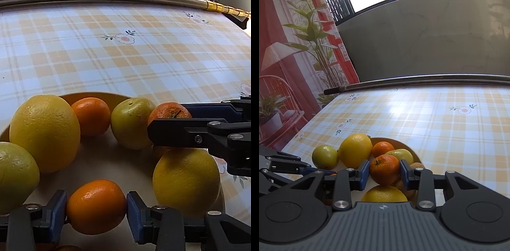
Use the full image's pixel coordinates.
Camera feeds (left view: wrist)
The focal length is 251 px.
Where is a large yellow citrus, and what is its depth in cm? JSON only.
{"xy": [44, 131], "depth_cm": 17.0}
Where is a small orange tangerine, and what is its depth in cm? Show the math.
Pixel: (96, 206)
Edges: (68, 221), (123, 194)
Span in the image = sqrt((123 - 68)^2 + (221 - 194)^2) = 61 px
True span ≈ 3.5 cm
Depth = focal length * true span / span in the image = 251 * 3.5 / 61 = 14.4 cm
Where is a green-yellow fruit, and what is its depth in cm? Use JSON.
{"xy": [2, 176], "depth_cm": 13.5}
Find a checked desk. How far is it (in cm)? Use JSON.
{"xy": [32, 58], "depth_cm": 30.3}
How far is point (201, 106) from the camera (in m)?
0.179
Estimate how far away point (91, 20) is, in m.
0.391
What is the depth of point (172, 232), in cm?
8.1
